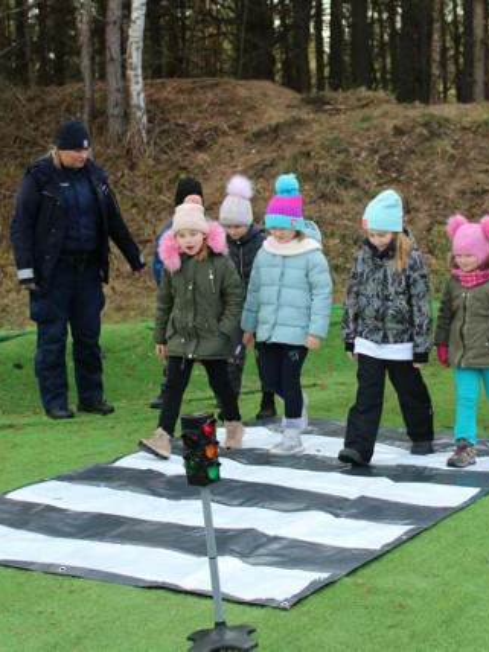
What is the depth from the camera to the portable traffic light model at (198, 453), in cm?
388.5
